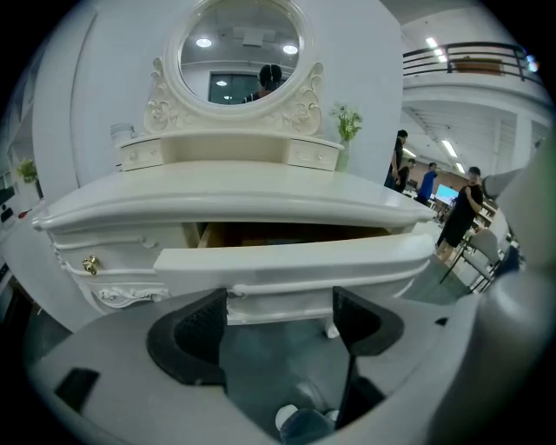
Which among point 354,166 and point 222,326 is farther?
point 354,166

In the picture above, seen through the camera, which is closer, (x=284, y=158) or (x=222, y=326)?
(x=222, y=326)

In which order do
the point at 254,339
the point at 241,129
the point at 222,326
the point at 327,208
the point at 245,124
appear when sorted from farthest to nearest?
the point at 254,339, the point at 245,124, the point at 241,129, the point at 327,208, the point at 222,326

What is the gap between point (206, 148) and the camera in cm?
36.5

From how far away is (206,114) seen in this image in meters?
0.323

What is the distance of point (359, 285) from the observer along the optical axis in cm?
8.5

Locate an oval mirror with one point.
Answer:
(241, 54)

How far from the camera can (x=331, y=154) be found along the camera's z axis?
0.375 metres

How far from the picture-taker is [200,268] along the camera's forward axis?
75mm

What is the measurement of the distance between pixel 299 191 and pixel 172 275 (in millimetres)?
128

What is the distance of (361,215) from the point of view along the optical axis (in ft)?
0.430

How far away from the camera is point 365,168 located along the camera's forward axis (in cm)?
59.4

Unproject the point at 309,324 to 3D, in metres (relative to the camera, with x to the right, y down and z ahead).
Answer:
(0.177, 0.599, 0.646)

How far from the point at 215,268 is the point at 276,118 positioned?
502mm

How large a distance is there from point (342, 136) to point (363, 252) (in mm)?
505

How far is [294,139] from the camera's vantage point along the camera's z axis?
33.8 centimetres

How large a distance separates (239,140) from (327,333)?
954 mm

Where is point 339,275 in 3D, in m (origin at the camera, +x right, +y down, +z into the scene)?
(0.042, 0.037, 0.084)
